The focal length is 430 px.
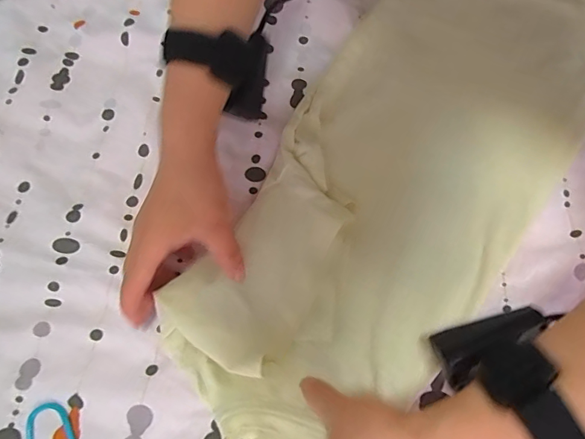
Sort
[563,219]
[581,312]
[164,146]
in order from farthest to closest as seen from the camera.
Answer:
[563,219]
[164,146]
[581,312]

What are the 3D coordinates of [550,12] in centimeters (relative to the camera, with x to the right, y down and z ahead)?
(24.4, -19.5, 36.9)

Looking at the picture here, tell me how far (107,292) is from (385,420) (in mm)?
242

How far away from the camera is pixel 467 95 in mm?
376

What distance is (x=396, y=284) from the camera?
1.099ft

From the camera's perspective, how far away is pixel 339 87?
391mm

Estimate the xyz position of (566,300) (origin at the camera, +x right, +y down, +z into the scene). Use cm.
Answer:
(19.8, 5.8, 30.1)

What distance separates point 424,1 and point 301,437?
398 mm

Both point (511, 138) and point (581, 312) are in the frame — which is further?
point (511, 138)

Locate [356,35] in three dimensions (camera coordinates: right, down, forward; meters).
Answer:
(0.065, -0.184, 0.404)

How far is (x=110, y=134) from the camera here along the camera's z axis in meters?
0.412

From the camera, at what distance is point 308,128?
0.375 m

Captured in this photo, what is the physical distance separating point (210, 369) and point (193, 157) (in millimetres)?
157

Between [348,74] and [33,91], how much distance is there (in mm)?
306

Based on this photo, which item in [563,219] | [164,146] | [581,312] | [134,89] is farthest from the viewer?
[134,89]

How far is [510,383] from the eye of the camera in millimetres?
207

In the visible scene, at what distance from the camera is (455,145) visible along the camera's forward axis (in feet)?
1.199

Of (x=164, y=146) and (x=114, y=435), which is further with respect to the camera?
(x=114, y=435)

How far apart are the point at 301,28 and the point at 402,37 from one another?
0.103 meters

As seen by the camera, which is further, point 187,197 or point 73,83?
point 73,83

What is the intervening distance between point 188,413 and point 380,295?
0.549 feet

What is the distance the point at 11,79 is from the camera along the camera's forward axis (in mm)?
425

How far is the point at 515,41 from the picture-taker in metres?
0.373
